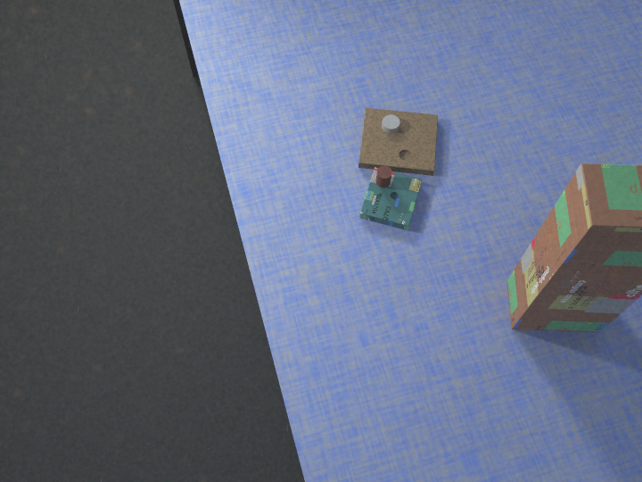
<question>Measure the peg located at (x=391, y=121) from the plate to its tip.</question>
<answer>About 8 mm</answer>
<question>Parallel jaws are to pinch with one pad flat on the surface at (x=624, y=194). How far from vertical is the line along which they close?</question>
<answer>About 0°</answer>
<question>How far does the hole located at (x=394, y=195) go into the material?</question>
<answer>About 4 mm</answer>
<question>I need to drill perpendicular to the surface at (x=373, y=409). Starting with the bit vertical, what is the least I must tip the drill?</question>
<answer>About 0°</answer>
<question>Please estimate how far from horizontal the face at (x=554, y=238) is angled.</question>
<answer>About 90°</answer>
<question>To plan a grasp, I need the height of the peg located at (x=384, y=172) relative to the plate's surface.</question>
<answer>About 20 mm</answer>
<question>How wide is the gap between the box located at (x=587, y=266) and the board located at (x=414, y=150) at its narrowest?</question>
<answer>About 148 mm</answer>
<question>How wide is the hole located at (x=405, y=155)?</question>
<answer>About 15 mm</answer>
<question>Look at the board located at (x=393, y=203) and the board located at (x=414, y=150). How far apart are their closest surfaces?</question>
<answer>About 4 mm</answer>
